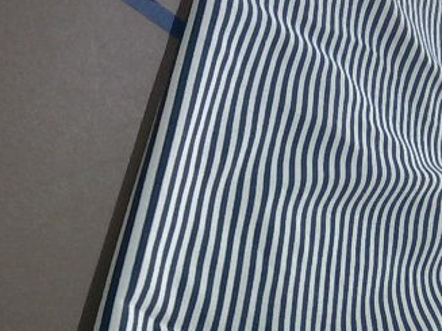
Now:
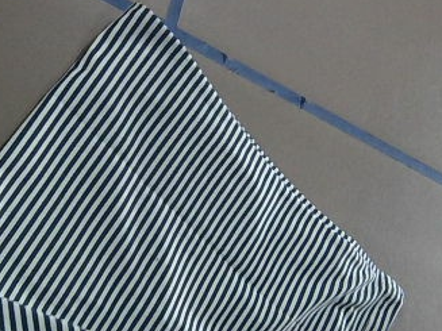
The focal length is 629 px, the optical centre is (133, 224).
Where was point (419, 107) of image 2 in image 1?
out of view
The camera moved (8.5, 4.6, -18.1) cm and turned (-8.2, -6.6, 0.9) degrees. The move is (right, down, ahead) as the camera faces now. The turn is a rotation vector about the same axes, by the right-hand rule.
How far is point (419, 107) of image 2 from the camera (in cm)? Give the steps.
Match in image 1: out of view, so can't triangulate
Estimated depth: about 56.0 cm
